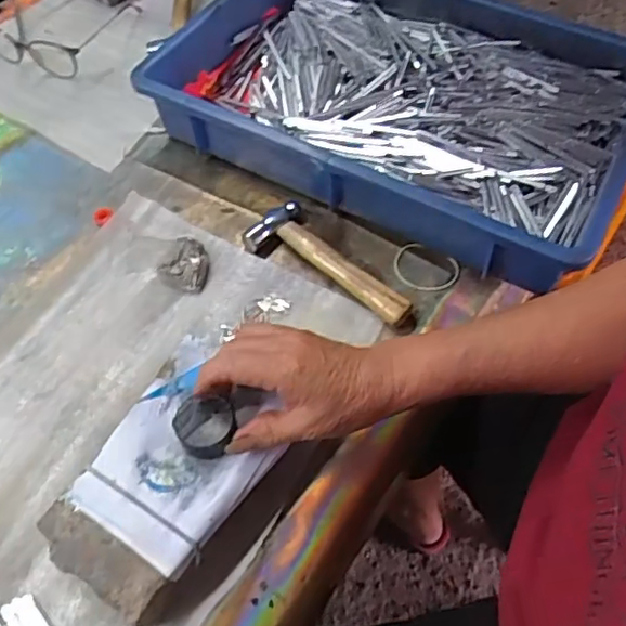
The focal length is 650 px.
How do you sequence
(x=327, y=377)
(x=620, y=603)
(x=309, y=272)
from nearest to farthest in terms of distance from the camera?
(x=620, y=603) < (x=327, y=377) < (x=309, y=272)

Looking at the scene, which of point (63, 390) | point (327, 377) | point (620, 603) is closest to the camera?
point (620, 603)

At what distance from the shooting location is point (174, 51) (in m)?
0.593

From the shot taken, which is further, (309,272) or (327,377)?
(309,272)

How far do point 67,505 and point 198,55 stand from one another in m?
0.430

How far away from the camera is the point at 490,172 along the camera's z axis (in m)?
0.534

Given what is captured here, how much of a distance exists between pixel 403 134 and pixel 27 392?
378mm

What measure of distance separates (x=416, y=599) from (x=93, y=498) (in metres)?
0.624

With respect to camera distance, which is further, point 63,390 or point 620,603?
point 63,390

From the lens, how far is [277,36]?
68.0 cm

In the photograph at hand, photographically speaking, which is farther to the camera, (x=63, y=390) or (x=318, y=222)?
(x=318, y=222)

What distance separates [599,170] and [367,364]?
289 mm

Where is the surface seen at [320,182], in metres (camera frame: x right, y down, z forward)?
(0.006, -0.115, 0.562)

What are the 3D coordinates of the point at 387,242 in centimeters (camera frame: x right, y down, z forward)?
(6.6, -6.3, 56.7)

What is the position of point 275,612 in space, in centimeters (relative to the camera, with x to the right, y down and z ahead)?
(-2.3, 18.9, 42.5)

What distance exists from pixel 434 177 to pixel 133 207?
266 mm

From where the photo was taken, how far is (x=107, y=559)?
0.398m

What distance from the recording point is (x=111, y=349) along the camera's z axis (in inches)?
20.34

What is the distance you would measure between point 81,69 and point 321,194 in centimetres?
30.4

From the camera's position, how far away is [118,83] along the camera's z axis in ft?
2.201

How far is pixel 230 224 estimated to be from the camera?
22.93 inches

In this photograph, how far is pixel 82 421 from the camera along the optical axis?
0.477 metres

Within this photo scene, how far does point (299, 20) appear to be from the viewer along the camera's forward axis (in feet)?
2.245
